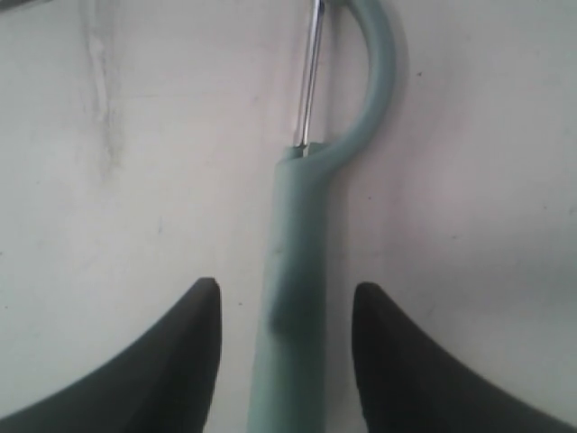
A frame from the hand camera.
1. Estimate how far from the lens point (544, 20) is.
14.0 centimeters
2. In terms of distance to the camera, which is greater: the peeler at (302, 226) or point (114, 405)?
the peeler at (302, 226)
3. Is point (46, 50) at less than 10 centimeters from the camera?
no
